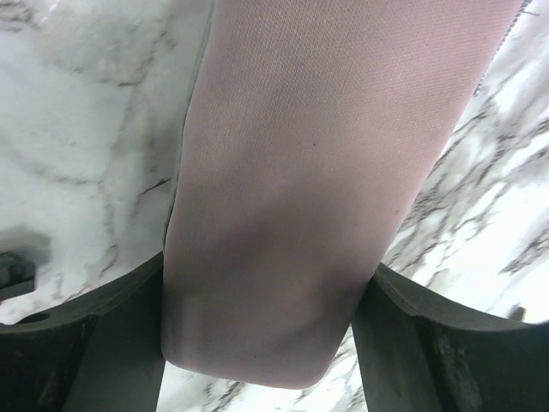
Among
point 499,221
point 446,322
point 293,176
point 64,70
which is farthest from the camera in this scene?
point 499,221

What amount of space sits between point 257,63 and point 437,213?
0.14 metres

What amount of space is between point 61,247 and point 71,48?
79 millimetres

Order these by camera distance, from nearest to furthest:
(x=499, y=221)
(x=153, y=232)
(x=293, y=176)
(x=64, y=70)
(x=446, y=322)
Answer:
(x=446, y=322) < (x=293, y=176) < (x=64, y=70) < (x=153, y=232) < (x=499, y=221)

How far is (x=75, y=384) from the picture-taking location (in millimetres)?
68

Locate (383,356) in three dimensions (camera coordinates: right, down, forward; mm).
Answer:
(30, 42, 95)

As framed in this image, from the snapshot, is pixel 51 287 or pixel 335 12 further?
pixel 51 287

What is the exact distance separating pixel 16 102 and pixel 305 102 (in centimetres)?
10.2

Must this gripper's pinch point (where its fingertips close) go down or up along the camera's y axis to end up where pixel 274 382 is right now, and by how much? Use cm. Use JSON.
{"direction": "down", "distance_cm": 4.2}

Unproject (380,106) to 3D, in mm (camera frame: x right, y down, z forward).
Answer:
(23, -23, 76)

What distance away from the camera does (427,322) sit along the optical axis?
66 millimetres

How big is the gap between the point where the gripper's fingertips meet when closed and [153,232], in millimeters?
48

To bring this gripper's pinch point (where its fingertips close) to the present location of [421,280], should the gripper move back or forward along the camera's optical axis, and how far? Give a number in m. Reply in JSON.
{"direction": "forward", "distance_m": 0.046}

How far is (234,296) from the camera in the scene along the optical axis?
0.10m

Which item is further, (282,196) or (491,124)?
(491,124)

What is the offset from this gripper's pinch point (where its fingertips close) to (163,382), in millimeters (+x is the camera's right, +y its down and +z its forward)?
(-59, 80, 42)

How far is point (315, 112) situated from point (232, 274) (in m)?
0.05

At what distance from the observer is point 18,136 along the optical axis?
0.12 metres

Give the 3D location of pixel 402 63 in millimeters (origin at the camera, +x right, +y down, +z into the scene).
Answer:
(27, -31, 72)

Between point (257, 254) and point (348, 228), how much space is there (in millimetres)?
26

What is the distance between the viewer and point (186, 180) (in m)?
0.09

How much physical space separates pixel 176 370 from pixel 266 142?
0.533 feet

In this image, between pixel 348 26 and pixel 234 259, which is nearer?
pixel 348 26

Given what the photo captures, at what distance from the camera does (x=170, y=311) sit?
107 mm

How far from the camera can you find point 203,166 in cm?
8.4

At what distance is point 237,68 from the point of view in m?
0.07

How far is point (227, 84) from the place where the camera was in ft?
0.24
